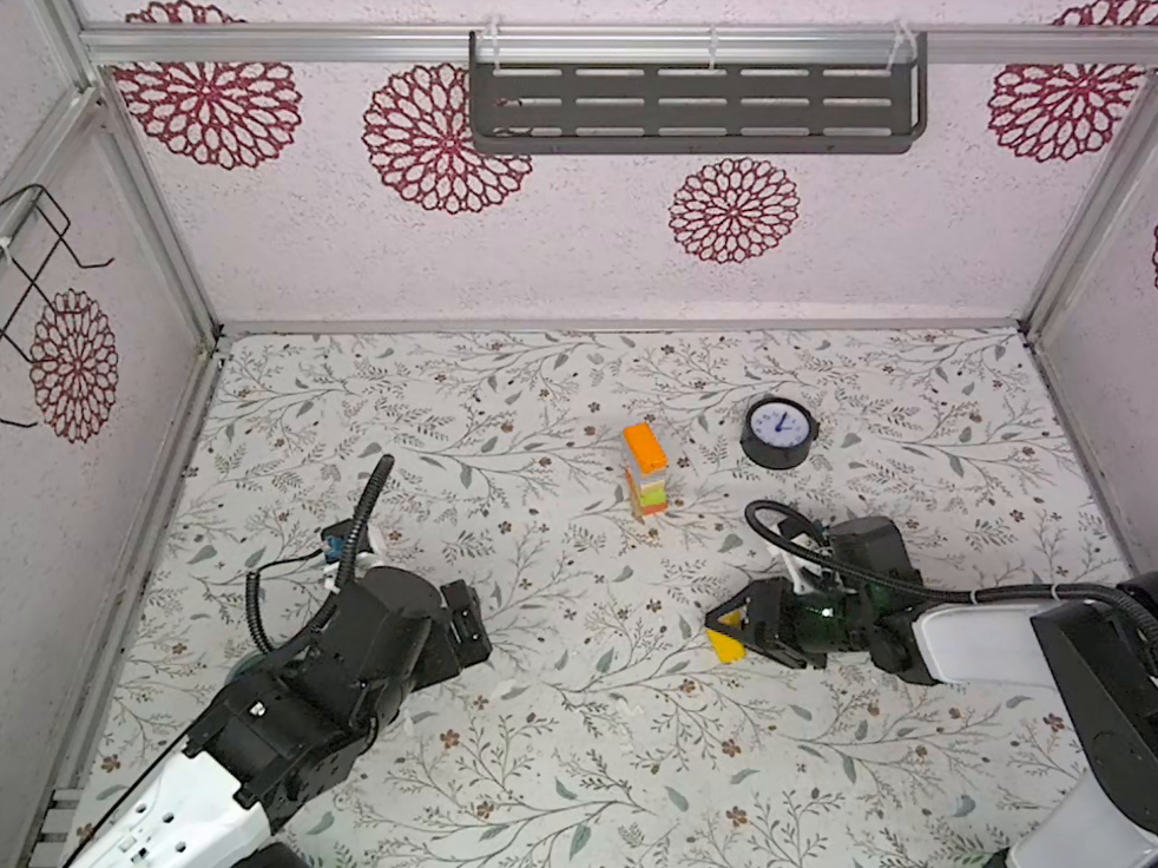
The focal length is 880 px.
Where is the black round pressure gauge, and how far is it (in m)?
(780, 432), 1.093 m
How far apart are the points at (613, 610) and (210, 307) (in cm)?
72.9
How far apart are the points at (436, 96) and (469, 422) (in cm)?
39.8
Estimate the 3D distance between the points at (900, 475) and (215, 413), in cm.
88.2
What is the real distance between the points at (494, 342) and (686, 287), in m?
0.284
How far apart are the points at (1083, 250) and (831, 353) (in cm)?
34.6
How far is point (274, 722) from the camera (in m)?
0.536
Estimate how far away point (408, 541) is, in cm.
102.2
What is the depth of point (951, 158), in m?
1.089
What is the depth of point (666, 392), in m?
1.169
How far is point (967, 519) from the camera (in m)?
1.045
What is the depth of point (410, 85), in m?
1.006
